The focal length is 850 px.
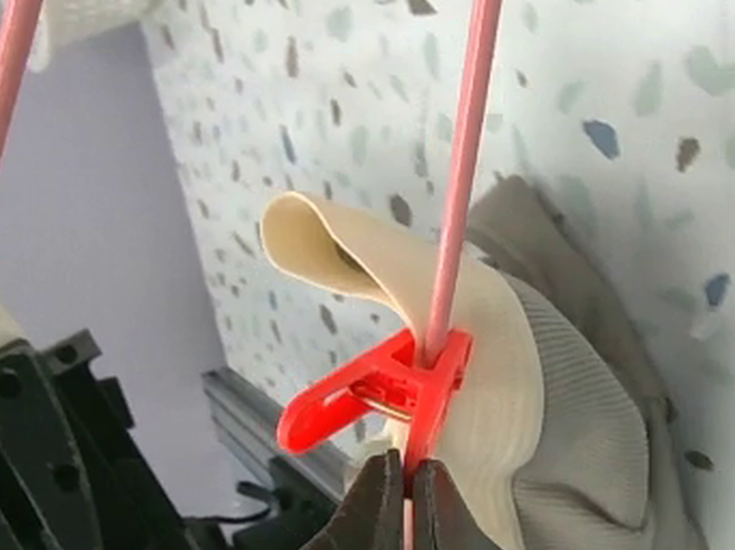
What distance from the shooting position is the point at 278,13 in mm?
440

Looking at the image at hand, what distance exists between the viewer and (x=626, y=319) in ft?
0.844

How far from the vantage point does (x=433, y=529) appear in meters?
0.103

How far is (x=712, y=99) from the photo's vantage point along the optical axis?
0.686ft

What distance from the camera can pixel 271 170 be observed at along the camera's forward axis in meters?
0.510

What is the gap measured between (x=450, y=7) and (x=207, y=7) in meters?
0.272

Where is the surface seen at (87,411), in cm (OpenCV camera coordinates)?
(-9.4, 4.6, 28.6)

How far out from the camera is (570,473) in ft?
0.667

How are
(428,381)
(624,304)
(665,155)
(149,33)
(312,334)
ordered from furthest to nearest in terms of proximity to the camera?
(149,33)
(312,334)
(624,304)
(665,155)
(428,381)

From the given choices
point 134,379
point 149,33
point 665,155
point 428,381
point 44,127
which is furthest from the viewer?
point 134,379

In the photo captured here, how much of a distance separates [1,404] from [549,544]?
0.539ft

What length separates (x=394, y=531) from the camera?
0.346ft

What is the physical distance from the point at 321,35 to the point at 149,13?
0.991 ft

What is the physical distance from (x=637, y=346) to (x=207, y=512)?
27.19 inches

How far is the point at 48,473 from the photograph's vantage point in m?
0.247

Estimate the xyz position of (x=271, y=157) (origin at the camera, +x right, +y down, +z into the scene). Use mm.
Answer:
(-54, -66, 504)

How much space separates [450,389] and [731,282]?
10.3cm

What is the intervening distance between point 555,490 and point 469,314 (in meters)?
0.058

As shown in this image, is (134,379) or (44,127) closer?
(44,127)

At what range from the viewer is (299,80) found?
0.436 m

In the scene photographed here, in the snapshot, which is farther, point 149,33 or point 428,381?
point 149,33

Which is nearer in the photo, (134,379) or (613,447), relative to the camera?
(613,447)

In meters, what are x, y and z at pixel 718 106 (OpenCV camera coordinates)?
(0.086, -0.041, 0.207)
